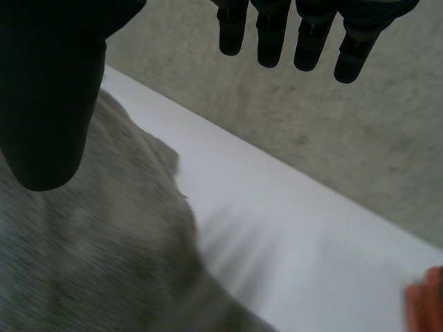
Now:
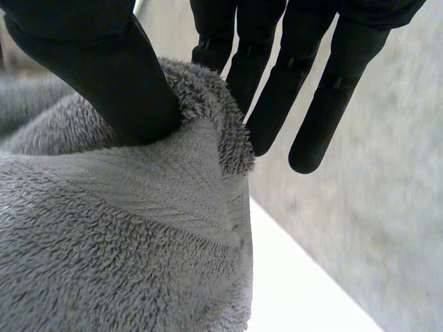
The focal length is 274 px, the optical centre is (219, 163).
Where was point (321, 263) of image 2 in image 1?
[342, 189]
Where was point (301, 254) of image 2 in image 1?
[320, 186]
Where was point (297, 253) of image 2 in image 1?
[316, 185]
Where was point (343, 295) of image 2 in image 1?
[373, 214]
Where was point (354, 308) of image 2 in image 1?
[388, 223]
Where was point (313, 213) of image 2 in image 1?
[323, 140]
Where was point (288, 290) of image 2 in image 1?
[322, 214]
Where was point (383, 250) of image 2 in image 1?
[404, 154]
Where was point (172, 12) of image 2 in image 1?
out of view
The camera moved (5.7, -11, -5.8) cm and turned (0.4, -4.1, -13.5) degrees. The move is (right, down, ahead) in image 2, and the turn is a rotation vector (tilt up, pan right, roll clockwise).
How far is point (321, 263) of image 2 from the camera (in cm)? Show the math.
Same point in image 1: (342, 189)
Lens distortion: small
Without the rotation = (342, 189) rotated by (-0.4, 4.1, 13.5) degrees = (356, 223)
Parallax in y = 223 - 263 = -40 px
Pixels from centre = 223 - 163 = 60 px
Depth = (focal length * move down - pixels from centre * move ahead) / parallax = (274 * (-11) - 60 * (-5.8)) / (-40) = (-3014 - (-348)) / (-40) = -2666 / (-40) = 66.7 cm
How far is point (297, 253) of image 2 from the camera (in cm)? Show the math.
Same point in image 1: (316, 185)
Lens distortion: small
Without the rotation = (316, 185) rotated by (-0.4, 4.1, 13.5) degrees = (330, 213)
Parallax in y = 213 - 253 = -40 px
Pixels from centre = 213 - 163 = 50 px
Depth = (focal length * move down - pixels from centre * move ahead) / parallax = (274 * (-11) - 50 * (-5.8)) / (-40) = (-3014 - (-290)) / (-40) = -2724 / (-40) = 68.1 cm
